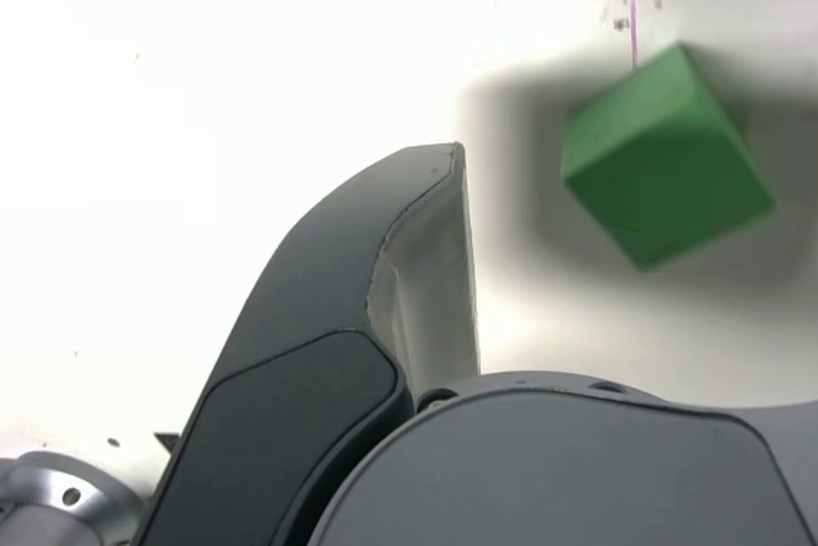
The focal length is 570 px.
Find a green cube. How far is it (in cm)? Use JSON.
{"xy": [658, 161], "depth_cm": 14.2}
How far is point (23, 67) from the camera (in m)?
0.216
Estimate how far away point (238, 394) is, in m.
0.069
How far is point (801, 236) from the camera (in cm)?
18.9
